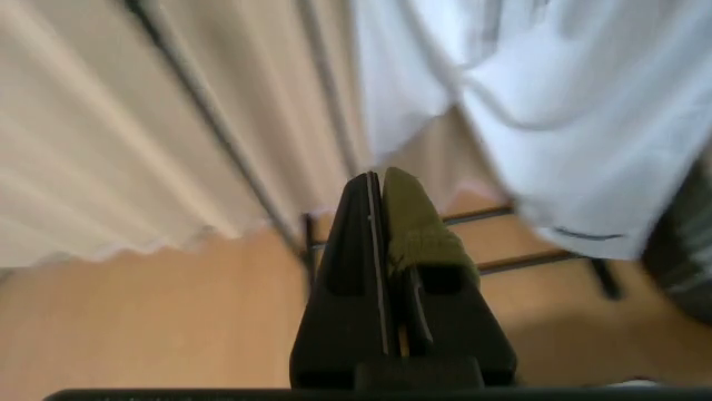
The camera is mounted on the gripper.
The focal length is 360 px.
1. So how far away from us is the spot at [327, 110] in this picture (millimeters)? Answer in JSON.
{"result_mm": 773}
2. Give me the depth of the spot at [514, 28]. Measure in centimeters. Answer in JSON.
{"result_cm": 46.7}
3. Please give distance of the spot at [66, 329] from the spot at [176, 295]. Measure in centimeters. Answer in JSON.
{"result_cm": 39.2}
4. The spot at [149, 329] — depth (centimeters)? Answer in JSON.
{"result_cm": 112.0}
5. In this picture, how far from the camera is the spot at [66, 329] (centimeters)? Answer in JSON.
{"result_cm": 118.0}
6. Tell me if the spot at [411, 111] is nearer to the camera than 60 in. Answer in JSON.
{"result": true}
